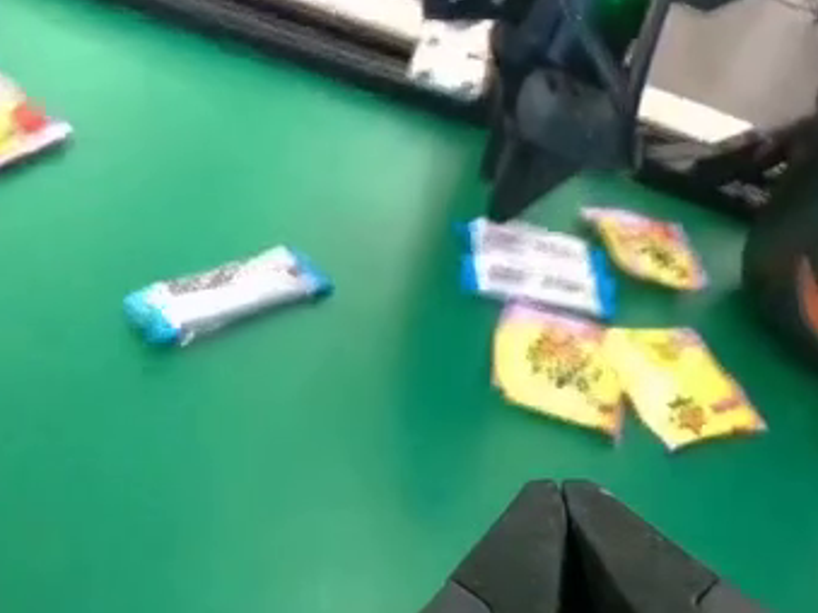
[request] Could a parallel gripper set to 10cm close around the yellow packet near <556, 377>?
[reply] Yes.
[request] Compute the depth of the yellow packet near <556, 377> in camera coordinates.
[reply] Somewhere near 0.391m.
